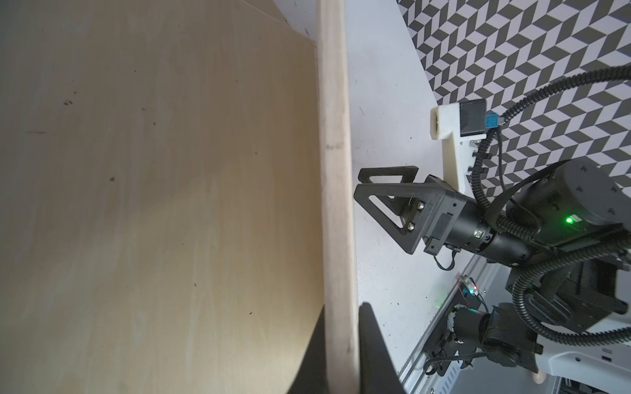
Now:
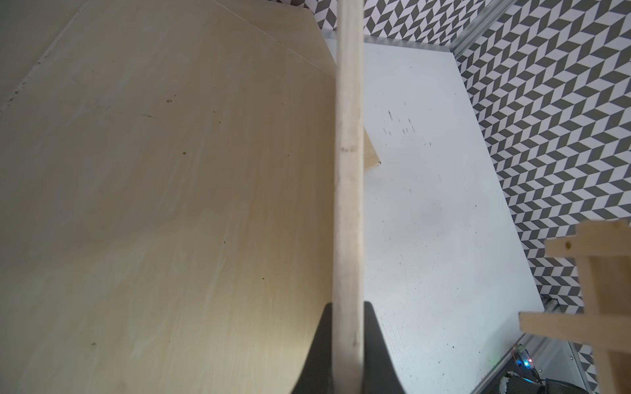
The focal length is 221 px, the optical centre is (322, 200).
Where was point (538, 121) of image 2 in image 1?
[481, 23]
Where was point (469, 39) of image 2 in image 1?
out of view
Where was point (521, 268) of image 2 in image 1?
hidden
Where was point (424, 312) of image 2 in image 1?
[365, 278]
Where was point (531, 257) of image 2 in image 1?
hidden
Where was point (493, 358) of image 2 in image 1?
[440, 297]
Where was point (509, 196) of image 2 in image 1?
hidden
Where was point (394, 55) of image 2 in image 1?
out of view
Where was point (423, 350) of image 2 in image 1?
hidden
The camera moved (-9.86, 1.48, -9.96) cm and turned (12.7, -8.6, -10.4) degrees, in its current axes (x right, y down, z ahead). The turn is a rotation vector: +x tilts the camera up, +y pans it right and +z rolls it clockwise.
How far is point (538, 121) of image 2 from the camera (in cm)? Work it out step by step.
Match in image 1: (481, 23)
Lens distortion: small, but non-square pixels can throw off triangulation
Depth ≈ 58.3 cm
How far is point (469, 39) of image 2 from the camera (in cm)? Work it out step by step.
Match in image 1: out of view, so can't triangulate
Depth ≈ 67.0 cm
